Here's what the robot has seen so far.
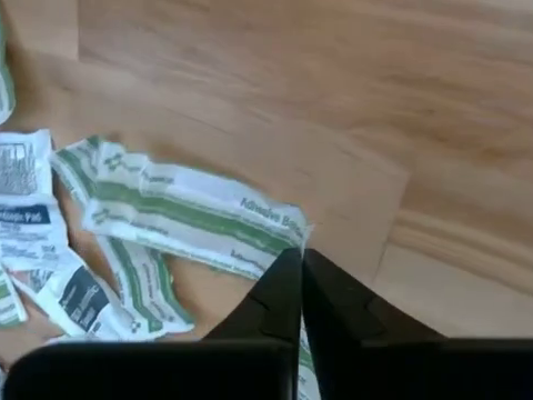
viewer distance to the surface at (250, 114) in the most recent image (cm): 10
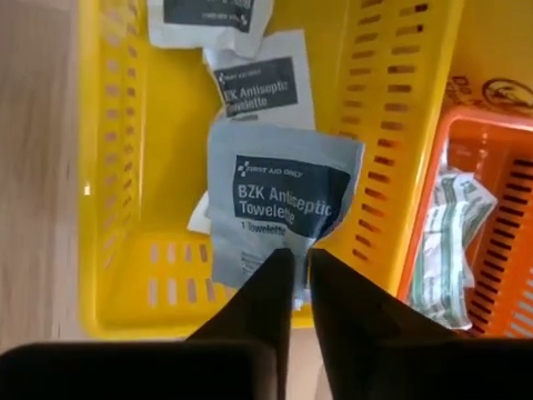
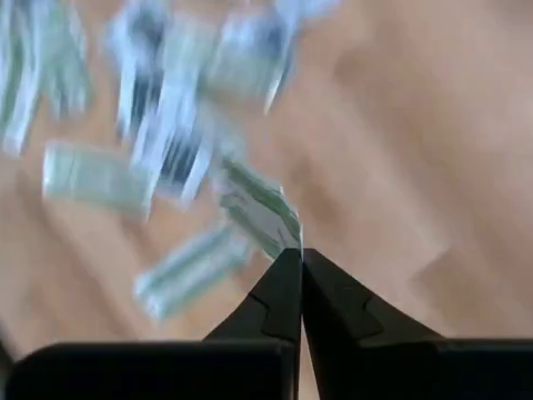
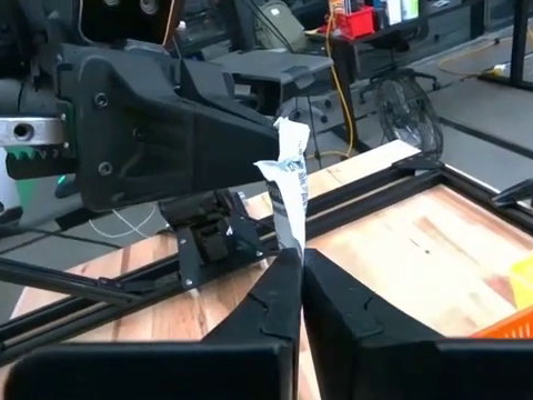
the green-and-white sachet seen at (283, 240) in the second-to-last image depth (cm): 25
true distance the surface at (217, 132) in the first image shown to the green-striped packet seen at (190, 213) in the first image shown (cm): 3
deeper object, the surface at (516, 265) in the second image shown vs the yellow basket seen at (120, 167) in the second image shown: surface at (516, 265) in the second image shown
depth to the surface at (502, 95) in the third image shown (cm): 22
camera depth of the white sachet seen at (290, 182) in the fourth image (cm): 10
